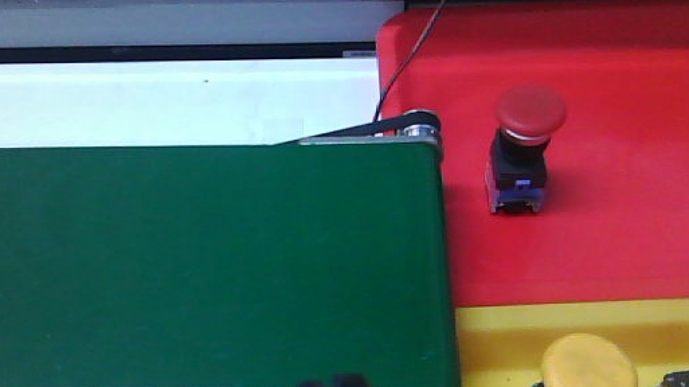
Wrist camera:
Width-wise, the red button comes in at 3.6 cm.
The yellow cap at (590, 376) lies at roughly 26.7 cm from the camera.
From the look of it, the red button is 35.9 cm from the camera.
